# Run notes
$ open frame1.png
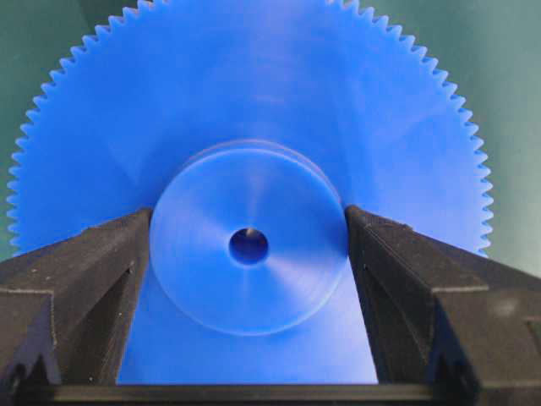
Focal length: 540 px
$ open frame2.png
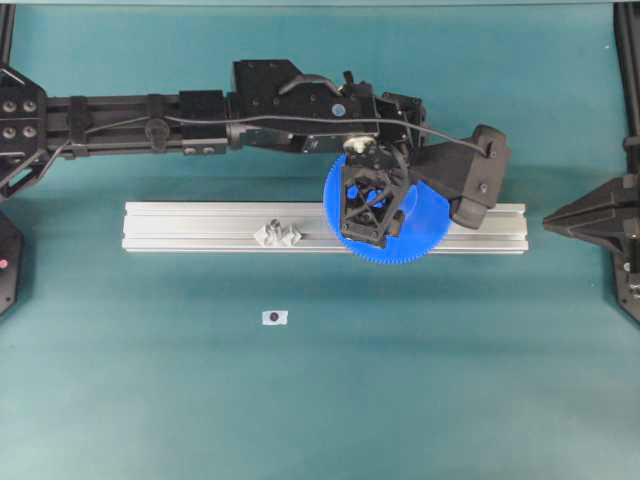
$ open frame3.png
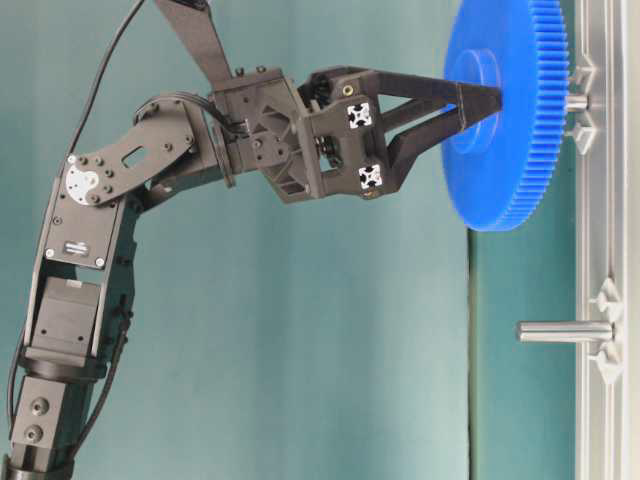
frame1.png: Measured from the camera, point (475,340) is 0.088 m away.
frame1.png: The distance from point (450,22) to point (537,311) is 0.158 m.
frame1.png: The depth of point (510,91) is 0.226 m.
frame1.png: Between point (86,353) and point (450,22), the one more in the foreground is point (86,353).
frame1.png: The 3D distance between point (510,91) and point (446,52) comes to 0.034 m.
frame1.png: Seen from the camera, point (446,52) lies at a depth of 0.219 m.
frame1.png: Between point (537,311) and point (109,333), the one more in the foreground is point (537,311).
